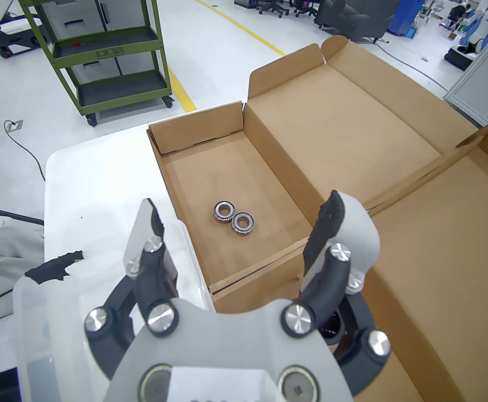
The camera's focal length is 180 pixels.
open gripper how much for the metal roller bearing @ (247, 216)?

approximately 3.7 cm

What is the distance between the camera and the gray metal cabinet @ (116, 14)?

approximately 107.1 cm

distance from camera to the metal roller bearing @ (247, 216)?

approximately 31.0 cm

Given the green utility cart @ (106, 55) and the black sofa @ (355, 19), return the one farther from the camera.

the black sofa

